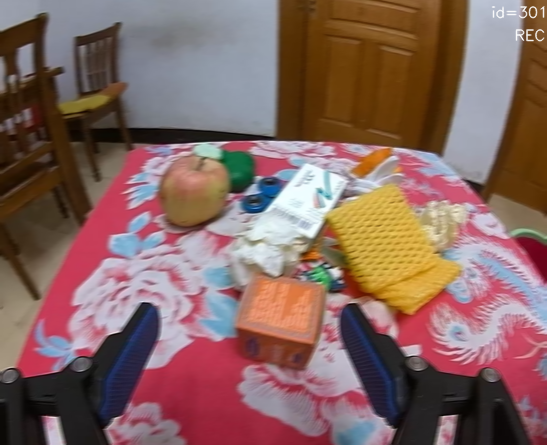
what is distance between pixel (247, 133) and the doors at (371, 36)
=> 0.982 m
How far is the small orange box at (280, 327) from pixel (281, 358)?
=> 0.030 m
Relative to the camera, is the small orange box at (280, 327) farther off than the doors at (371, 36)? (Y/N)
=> N
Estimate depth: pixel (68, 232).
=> 1.126 m
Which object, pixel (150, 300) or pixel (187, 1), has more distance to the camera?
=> Pixel (187, 1)
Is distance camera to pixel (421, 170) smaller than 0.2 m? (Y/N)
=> N
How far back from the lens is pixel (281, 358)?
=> 0.164 m
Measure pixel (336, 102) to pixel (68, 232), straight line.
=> 1.702 m
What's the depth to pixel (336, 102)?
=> 1.616 m
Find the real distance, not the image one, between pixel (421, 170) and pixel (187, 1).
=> 1.562 m
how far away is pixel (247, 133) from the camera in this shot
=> 1.635 m
